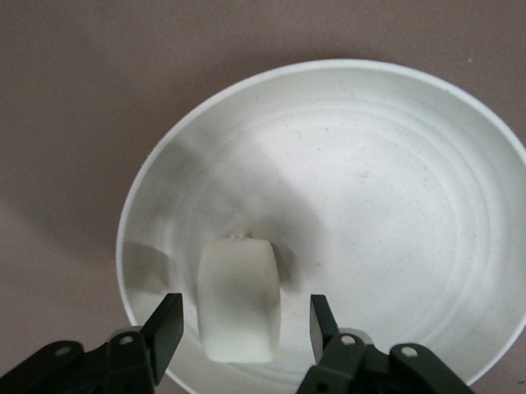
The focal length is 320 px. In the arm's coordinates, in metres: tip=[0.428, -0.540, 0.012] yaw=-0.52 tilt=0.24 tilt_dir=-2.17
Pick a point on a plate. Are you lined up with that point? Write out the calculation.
Plate: pixel (380, 178)
Where the gripper would land: (245, 320)
Offset right in the picture: about 0.066 m
Offset up in the picture: about 0.071 m
Picture right, in the arm's axes = (cos(yaw), sin(yaw)) = (cos(-0.52), sin(-0.52)) = (0.868, -0.497)
Picture up, in the arm's axes = (-sin(yaw), cos(yaw)) = (0.497, 0.868)
Move = offset right * picture right + offset up * picture up = 0.066 * (0.868, -0.497) + 0.071 * (0.497, 0.868) = (0.093, 0.029) m
Goal = tip + move = (0.428, -0.540) + (0.093, 0.029) = (0.521, -0.511) m
Length of the move = sqrt(0.093^2 + 0.029^2) = 0.097 m
Lined up (within 0.02 m)? 0.097 >= 0.02, so no
